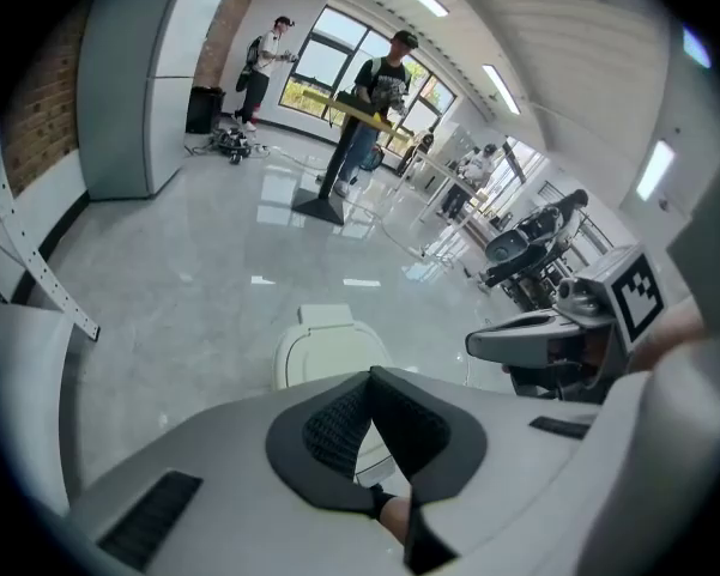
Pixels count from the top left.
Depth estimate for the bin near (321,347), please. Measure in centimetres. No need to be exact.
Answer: 29 cm
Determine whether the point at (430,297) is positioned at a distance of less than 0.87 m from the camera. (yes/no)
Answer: no
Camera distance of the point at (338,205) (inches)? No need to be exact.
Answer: 57 in
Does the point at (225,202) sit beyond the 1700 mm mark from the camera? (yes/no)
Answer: no
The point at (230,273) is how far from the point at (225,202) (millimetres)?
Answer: 569 mm
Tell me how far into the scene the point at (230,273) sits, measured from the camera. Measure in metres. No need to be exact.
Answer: 0.69 m
